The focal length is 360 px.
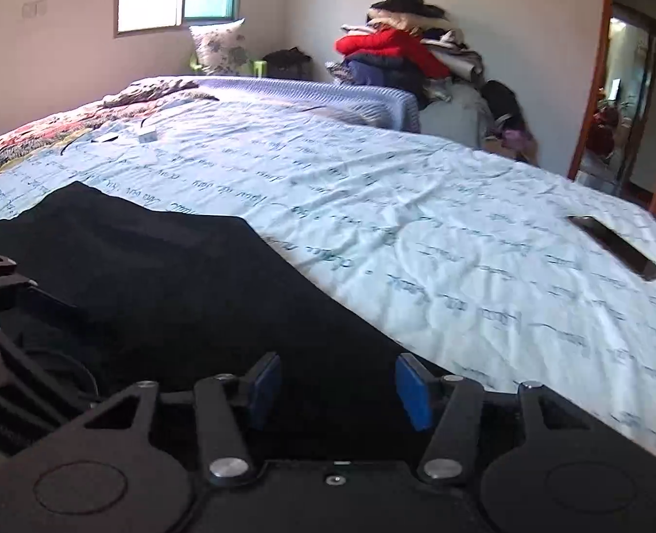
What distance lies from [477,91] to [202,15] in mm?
2109

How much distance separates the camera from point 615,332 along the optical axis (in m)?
0.231

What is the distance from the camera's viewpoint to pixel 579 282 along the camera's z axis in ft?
0.958

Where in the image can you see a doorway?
[635, 87]

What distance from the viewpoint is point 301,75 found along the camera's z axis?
280.7 cm

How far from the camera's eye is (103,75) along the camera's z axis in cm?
175.6

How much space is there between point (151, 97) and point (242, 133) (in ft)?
2.894

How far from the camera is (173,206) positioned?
1.237 feet

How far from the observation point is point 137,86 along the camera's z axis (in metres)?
1.275

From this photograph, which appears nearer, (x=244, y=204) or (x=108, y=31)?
(x=244, y=204)

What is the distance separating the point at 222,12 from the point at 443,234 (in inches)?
116.91

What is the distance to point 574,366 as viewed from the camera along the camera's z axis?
0.206m

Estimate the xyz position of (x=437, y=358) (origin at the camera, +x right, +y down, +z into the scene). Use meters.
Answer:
(0.070, 0.059, 0.220)

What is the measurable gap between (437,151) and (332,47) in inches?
102.99

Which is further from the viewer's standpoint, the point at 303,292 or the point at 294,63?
the point at 294,63

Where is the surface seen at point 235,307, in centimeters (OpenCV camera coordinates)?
(-6.2, 2.7, 23.5)

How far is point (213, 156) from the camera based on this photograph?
534 mm

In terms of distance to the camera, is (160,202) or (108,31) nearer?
(160,202)
